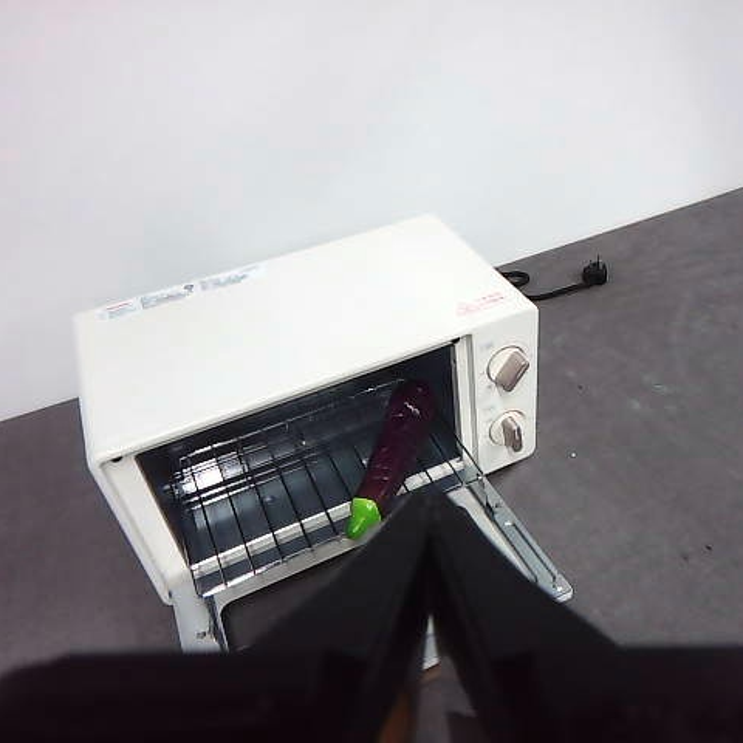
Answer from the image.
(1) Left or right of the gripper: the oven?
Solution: Left.
